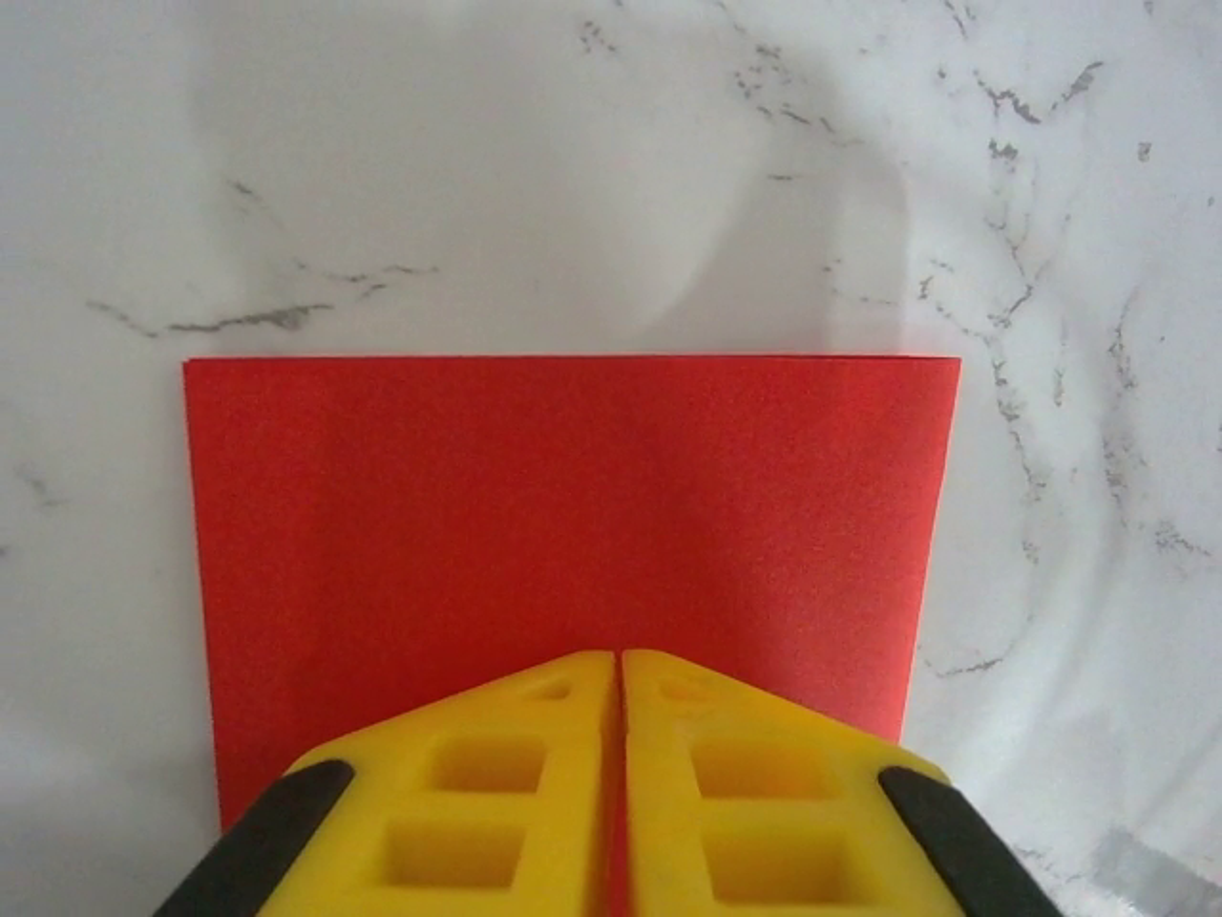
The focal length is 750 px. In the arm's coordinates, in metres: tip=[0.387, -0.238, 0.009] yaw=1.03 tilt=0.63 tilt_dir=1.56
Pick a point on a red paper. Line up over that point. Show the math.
Red paper: pixel (430, 526)
Going straight down, the gripper lands at: (616, 688)
Offset right in the image ≈ -0.024 m
Offset up in the image ≈ 0.026 m
Image right, in the arm's axes = (cos(yaw), sin(yaw)) = (cos(1.03), sin(1.03)) = (0.515, 0.857)
Image up, in the arm's axes = (-sin(yaw), cos(yaw)) = (-0.857, 0.515)
Move = offset right × image right + offset up × image up = -0.024 × (0.515, 0.857) + 0.026 × (-0.857, 0.515) = (-0.035, -0.007) m
Target = tip + move = (0.387, -0.238) + (-0.035, -0.007) = (0.352, -0.245) m
Length of the move = √((-0.035)² + (-0.007)²) = 0.036 m
Lined up to begin with (within 0.02 m)? 0.036 ≥ 0.02, so no
